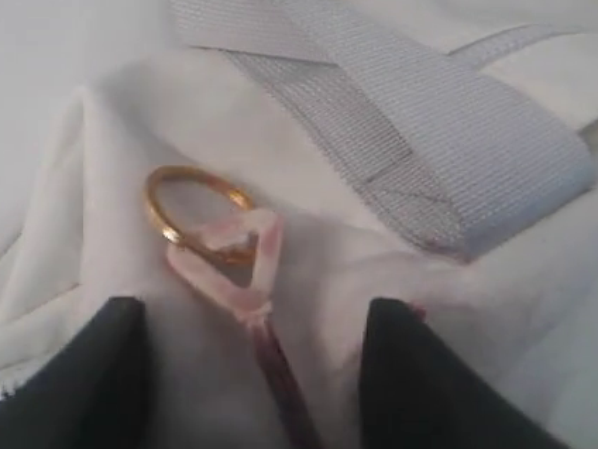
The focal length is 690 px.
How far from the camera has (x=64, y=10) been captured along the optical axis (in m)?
0.224

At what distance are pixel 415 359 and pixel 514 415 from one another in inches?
0.60

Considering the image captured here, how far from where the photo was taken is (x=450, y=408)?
86 millimetres

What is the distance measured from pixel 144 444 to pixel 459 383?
0.173 ft

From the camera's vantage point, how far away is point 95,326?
0.332 feet

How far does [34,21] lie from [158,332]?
0.147 meters

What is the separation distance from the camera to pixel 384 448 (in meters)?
0.108

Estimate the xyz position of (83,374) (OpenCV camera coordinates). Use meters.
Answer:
(-0.027, 0.019, 0.088)

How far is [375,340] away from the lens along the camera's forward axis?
0.111 m

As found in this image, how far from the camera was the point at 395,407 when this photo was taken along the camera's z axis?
4.02 inches

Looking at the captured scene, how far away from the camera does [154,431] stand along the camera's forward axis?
11.6cm

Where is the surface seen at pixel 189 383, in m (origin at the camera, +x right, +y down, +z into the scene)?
(-0.018, 0.026, 0.117)

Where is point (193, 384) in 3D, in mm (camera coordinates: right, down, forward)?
(-17, 26, 117)

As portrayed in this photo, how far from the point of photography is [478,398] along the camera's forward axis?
0.090m

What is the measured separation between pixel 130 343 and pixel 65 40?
155 millimetres

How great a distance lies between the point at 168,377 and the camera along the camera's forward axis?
0.381ft
